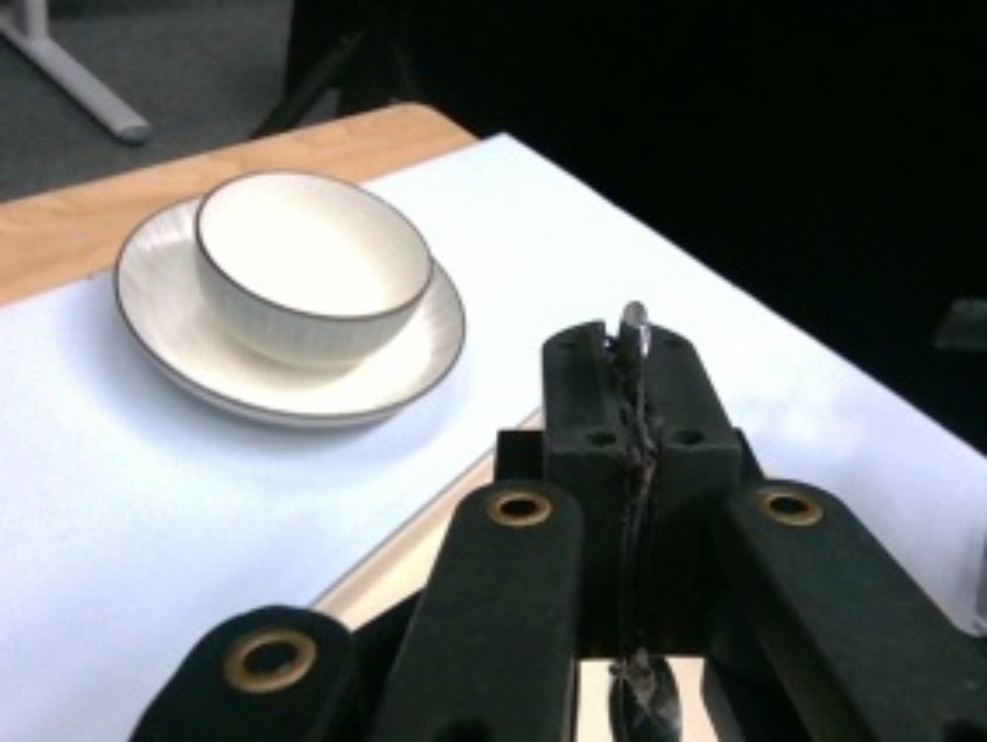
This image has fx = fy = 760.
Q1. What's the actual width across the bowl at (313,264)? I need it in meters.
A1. around 0.114m

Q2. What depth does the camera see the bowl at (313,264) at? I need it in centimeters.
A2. around 41.6cm

